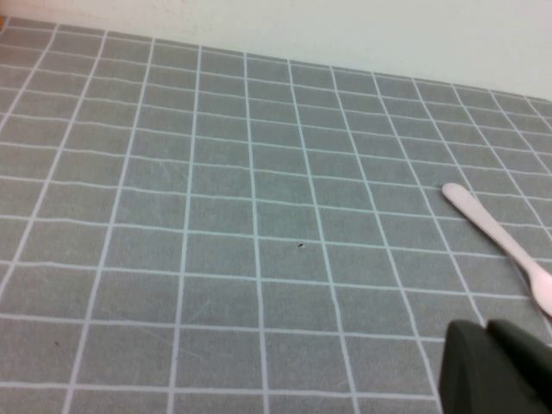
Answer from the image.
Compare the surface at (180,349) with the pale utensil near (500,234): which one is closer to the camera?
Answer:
the surface at (180,349)
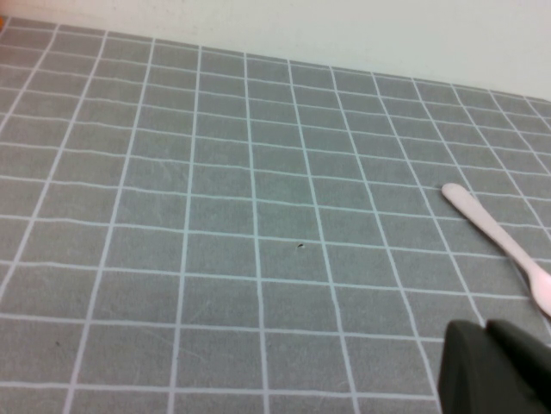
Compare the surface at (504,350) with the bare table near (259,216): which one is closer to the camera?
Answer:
the surface at (504,350)
